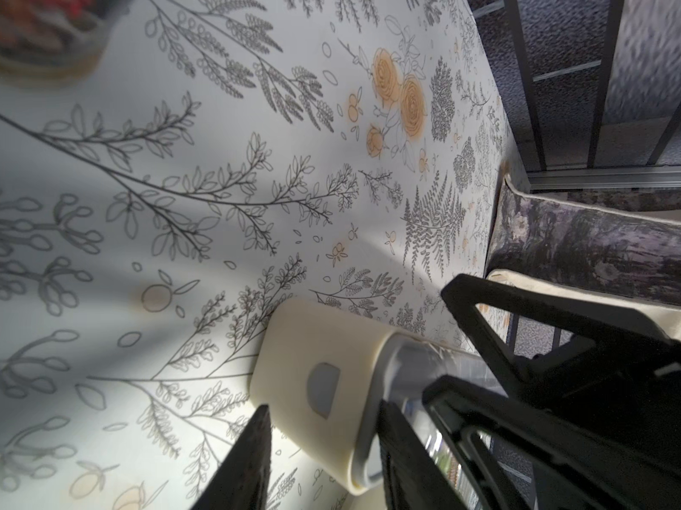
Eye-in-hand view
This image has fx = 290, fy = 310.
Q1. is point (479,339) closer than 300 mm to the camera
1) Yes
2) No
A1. 1)

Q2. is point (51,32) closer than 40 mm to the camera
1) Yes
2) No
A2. 2)

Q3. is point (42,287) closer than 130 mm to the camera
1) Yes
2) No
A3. 1)

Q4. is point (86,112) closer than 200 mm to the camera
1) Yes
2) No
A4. 1)

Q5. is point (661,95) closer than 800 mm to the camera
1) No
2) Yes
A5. 2)

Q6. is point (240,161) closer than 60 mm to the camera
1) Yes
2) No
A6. 2)

